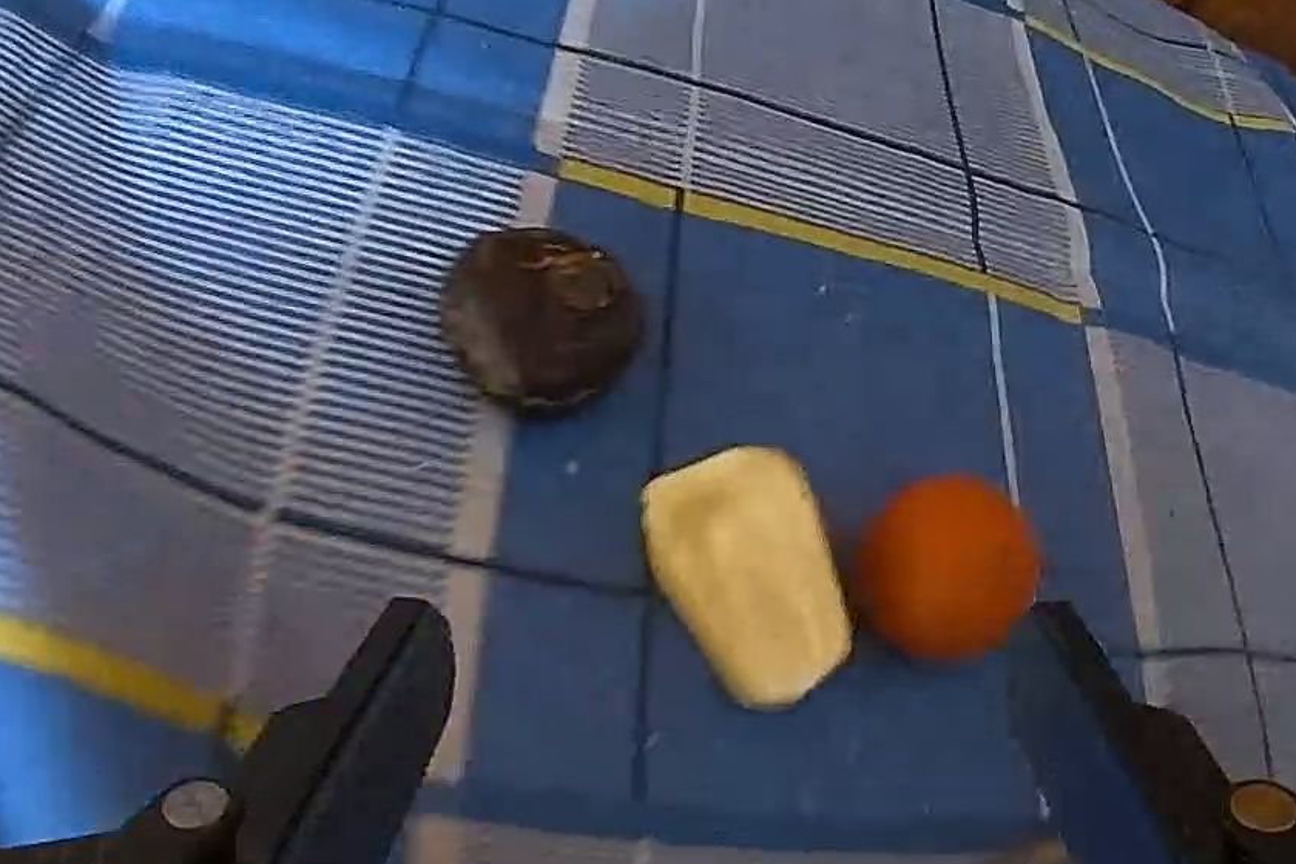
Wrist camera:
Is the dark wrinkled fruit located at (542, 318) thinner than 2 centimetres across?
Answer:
No.
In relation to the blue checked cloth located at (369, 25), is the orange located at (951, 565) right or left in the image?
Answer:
Right.
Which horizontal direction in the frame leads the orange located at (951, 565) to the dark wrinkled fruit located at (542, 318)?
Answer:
Left.
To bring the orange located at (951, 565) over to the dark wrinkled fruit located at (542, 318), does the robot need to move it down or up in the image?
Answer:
Up.
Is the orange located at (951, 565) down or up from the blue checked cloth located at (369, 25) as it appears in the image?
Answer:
Down.
